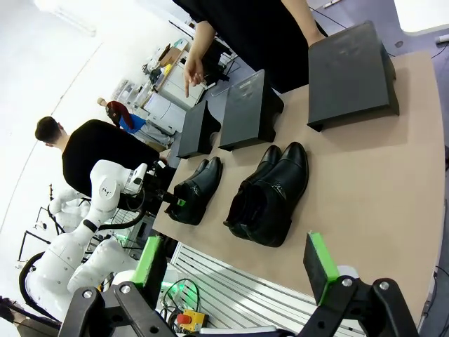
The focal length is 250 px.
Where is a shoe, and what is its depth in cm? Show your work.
Location: (197, 189)
Edge pixels: (183, 182), (211, 196)
Size in the image = sqrt((211 - 183)^2 + (196 - 182)^2) = 31 px
True size: about 11.5 cm
Distance = focal length * true size / size in the image = 250 * 11.5 / 31 = 92.7 cm
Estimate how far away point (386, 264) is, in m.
0.349
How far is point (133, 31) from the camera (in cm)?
411.9
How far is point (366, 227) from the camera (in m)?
0.414
